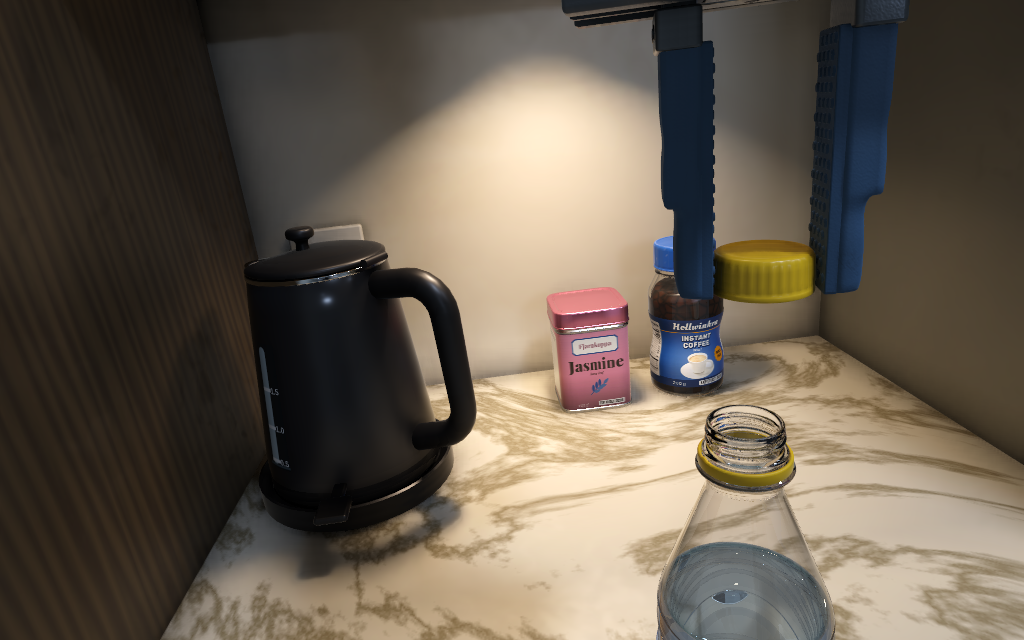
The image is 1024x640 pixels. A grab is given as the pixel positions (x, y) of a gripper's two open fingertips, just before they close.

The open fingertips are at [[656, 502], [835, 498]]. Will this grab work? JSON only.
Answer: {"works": true}

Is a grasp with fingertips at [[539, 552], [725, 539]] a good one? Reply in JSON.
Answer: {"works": false, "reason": "finger_hits_object"}

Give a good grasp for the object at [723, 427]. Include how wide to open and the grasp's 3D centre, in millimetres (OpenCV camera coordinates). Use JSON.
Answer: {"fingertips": [[664, 491], [830, 508]], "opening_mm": 55, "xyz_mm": [82, 63, 222]}

